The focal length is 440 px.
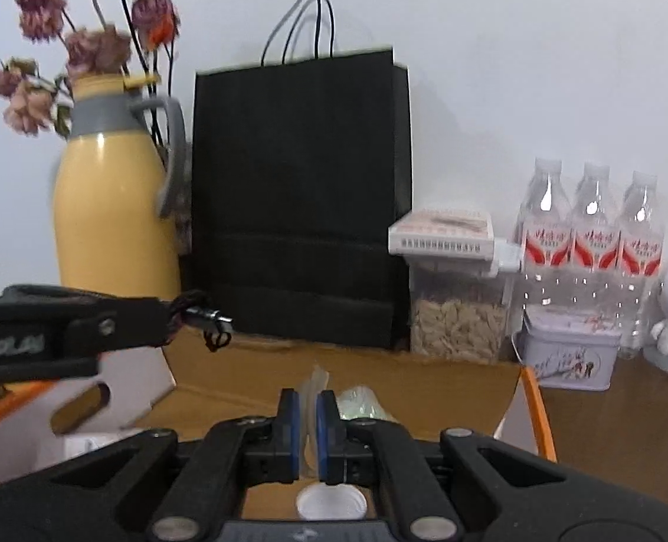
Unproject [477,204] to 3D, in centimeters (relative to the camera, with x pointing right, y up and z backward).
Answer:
(17.8, 8.3, -52.2)

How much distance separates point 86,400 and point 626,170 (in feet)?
2.038

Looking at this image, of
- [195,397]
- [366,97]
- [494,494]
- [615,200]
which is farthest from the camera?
[615,200]

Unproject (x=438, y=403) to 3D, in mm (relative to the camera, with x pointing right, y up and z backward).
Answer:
(81, -101, -322)

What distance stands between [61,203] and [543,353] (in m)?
0.515

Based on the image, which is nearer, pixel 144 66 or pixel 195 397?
pixel 195 397

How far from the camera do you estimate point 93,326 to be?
0.381 ft

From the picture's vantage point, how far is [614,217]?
0.433 meters

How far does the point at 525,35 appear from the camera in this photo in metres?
0.446

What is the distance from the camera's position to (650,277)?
415 mm

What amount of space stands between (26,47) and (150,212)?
27.78 inches

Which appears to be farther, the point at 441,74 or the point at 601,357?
the point at 441,74

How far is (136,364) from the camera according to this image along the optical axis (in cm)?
35.2

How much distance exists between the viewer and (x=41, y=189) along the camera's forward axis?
75.8cm

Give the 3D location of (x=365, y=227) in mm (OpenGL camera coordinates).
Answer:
(32, 45, -449)

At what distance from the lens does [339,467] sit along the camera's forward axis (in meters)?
0.087

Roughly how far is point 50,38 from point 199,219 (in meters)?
0.363

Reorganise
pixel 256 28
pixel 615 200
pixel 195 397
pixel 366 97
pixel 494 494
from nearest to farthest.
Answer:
pixel 494 494 → pixel 195 397 → pixel 366 97 → pixel 615 200 → pixel 256 28

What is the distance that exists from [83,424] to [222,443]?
0.274 m

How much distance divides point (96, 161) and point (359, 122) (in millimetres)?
268

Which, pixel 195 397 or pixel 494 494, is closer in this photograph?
pixel 494 494

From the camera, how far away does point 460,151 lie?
512 millimetres

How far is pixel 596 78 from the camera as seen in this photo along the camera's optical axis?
431mm
